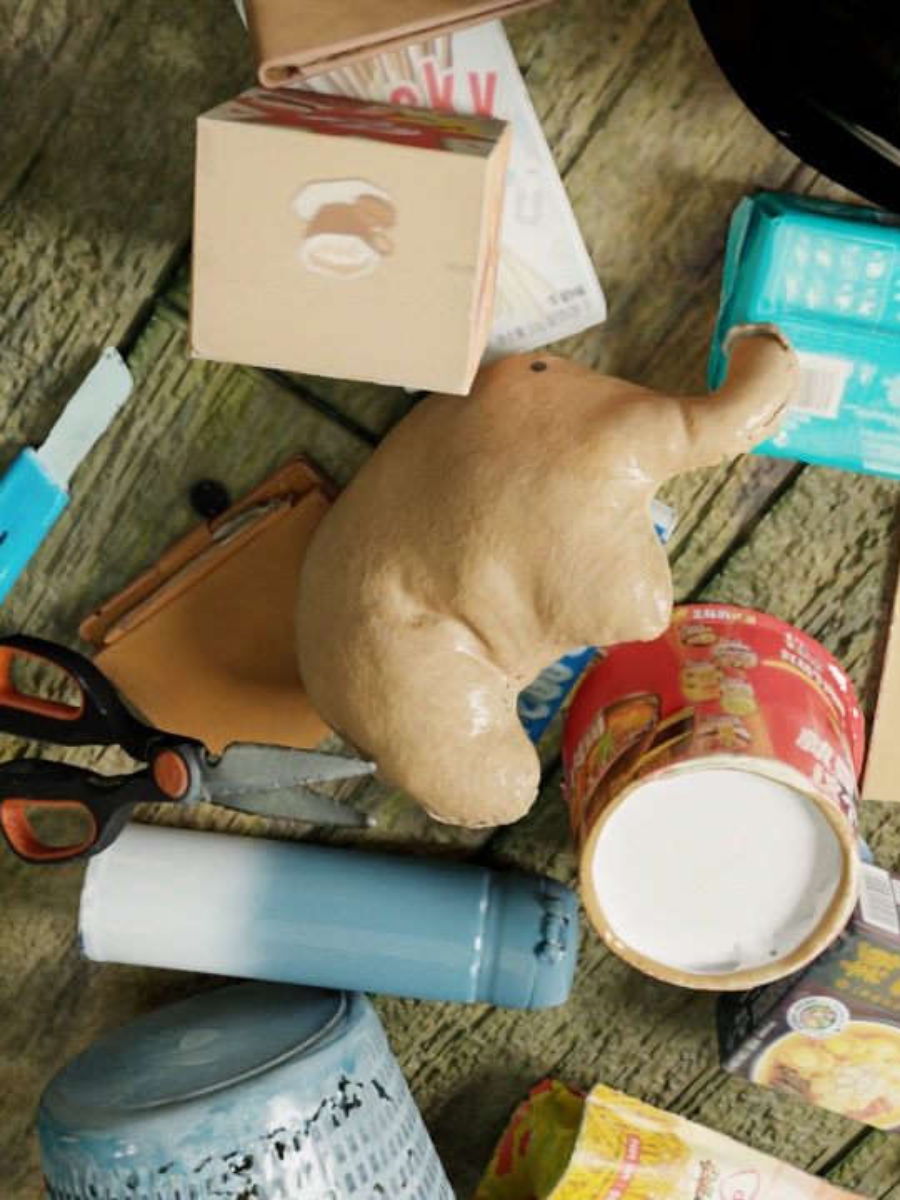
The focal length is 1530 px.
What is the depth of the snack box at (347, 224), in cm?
51.8
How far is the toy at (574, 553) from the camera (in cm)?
56.6
